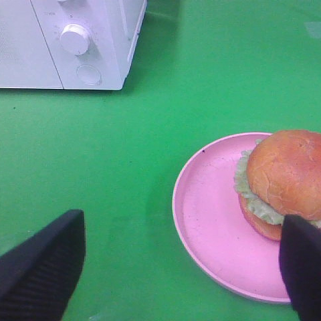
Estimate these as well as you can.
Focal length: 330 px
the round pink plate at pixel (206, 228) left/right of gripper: right
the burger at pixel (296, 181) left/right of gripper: right
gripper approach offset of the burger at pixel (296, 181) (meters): 0.175
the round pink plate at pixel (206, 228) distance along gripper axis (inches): 8.5
